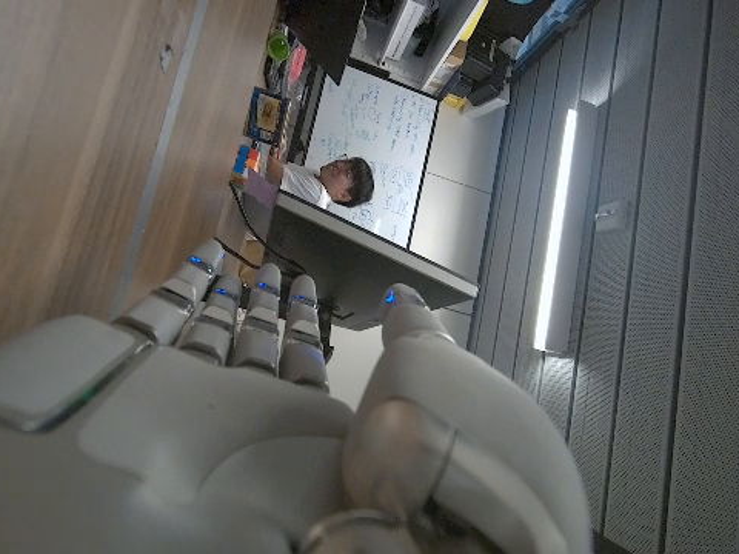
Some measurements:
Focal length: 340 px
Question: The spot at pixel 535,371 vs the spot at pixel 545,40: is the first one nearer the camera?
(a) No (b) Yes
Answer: b

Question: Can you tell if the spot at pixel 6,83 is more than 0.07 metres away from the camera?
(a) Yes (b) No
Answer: a

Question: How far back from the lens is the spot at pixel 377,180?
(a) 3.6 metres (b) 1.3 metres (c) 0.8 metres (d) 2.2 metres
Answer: d

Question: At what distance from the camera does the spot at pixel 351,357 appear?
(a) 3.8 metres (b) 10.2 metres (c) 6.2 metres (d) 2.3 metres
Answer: d

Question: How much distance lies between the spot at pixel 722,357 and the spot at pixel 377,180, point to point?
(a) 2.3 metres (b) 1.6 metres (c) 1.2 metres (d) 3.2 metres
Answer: b

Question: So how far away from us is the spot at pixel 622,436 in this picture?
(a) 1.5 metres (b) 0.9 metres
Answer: a

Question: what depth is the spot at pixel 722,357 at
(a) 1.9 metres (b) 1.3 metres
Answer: b

